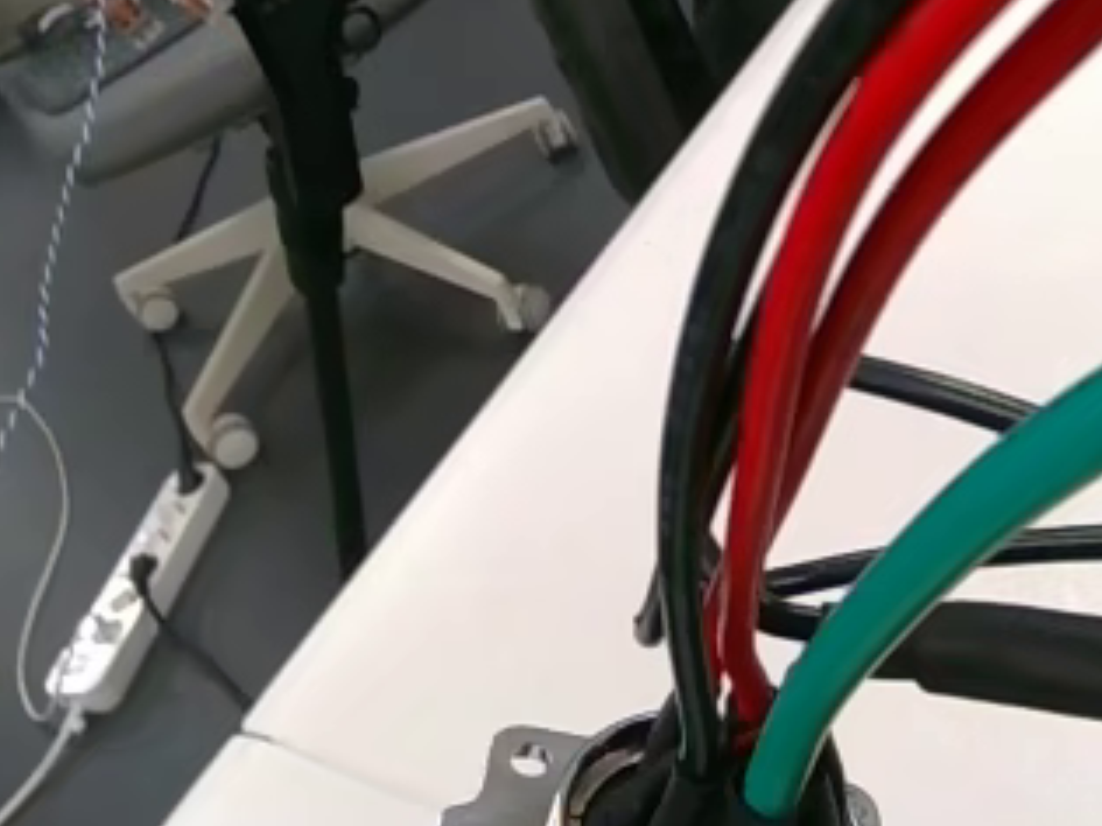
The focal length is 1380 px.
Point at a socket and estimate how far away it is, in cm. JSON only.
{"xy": [113, 638], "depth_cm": 143.3}
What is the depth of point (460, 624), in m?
0.367
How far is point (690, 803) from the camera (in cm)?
9.1
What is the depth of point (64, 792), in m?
1.332
